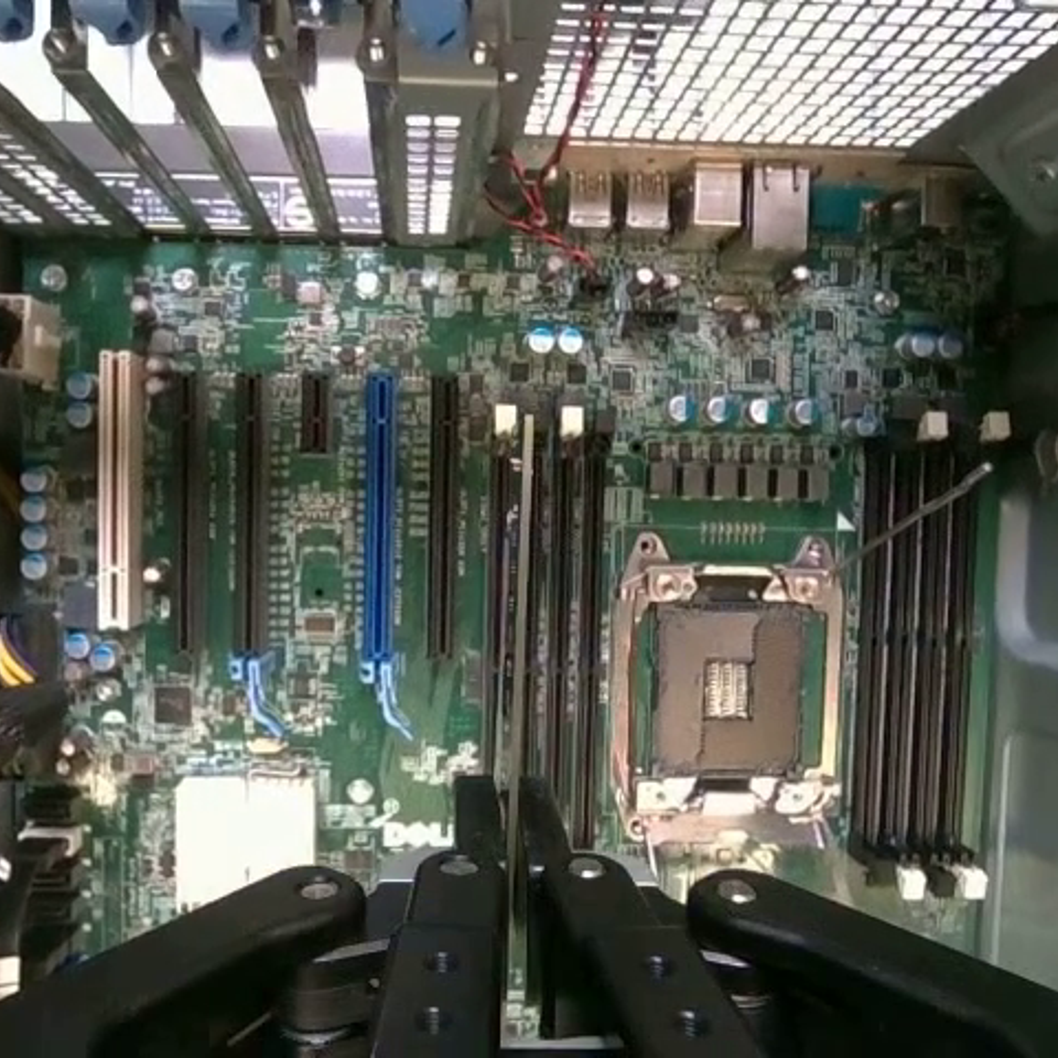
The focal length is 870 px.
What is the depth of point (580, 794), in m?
0.29
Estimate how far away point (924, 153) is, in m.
0.25
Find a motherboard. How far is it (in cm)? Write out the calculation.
Position in the image: (386, 523)
Opposite edges: (22, 570), (988, 565)
Apparent size = sqrt((988 - 22)**2 + (570 - 565)**2) = 966 px
Physical size ~ 31.6 cm
Distance = focal length * physical size / apparent size = 870 * 31.6 / 966 = 28.5 cm
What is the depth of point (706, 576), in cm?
28.6
